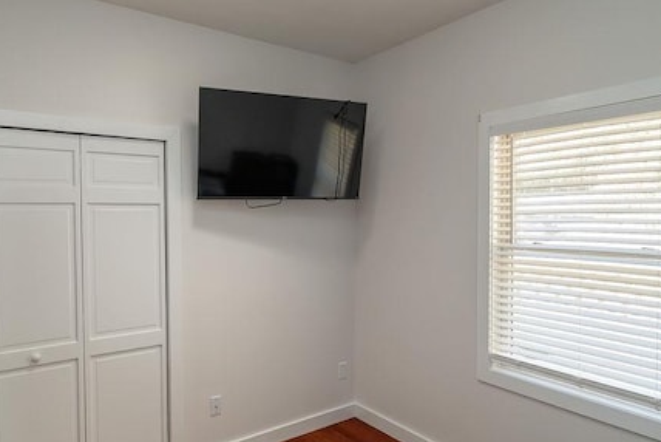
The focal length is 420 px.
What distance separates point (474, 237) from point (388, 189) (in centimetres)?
75

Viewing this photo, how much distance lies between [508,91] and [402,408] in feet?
7.02

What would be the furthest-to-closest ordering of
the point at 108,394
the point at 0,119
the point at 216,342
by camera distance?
the point at 216,342 > the point at 108,394 > the point at 0,119

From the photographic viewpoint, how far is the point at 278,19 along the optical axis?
97.3 inches

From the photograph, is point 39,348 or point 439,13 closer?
point 39,348

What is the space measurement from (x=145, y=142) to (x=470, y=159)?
1891mm

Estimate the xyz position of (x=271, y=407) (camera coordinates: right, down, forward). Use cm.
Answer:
(-43, 131, 285)

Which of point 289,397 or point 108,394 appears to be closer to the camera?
point 108,394

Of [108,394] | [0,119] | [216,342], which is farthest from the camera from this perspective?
[216,342]

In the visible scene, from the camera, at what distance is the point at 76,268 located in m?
2.08

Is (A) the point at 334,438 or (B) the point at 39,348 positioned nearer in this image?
(B) the point at 39,348

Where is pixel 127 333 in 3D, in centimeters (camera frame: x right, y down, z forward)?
(-117, 64, 225)

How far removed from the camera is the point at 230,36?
264 cm

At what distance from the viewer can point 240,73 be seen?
8.81 feet

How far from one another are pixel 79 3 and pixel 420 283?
2.57 metres

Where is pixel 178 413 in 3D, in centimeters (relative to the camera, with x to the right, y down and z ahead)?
(-93, 116, 240)

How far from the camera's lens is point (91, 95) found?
2120 millimetres

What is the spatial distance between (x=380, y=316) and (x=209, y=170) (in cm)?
164

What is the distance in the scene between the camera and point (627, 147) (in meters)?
2.00

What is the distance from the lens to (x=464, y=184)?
8.41 ft

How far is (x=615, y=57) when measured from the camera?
2005mm

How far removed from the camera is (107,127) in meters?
2.14

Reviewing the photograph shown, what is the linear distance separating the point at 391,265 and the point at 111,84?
2.12 metres
